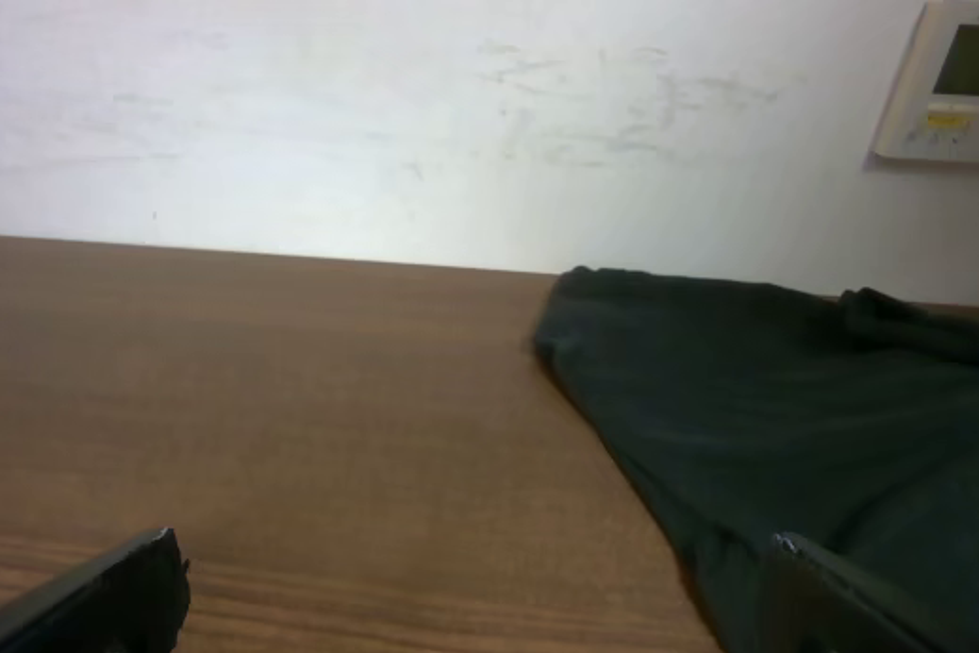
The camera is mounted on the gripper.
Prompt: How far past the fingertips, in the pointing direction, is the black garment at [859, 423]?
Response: roughly 0.261 metres

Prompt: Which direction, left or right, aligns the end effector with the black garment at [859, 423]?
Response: right

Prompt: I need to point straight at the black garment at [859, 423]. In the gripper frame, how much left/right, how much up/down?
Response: right 0.247 metres / down 0.140 metres

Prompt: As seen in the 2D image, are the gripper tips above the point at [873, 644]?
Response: yes

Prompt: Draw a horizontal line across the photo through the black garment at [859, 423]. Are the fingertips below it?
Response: yes

